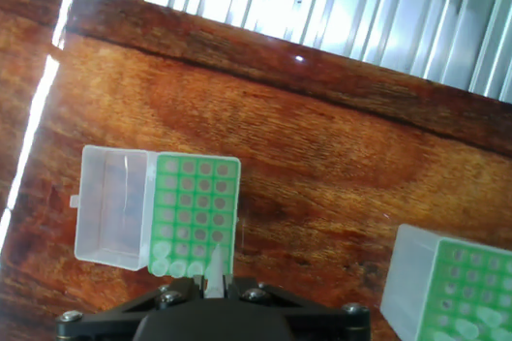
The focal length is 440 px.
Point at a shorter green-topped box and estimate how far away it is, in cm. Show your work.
Location: (156, 201)
Endpoints: (149, 271), (158, 153)
Size in the image = √((158 − 149)² + (271 − 153)²) = 118 px
Real size ≈ 12.0 cm
Depth = focal length × real size ÷ size in the image = 440 × 12.0 ÷ 118 = 44.7 cm
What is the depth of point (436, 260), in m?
0.44
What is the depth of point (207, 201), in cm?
44.2
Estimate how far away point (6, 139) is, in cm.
59.1
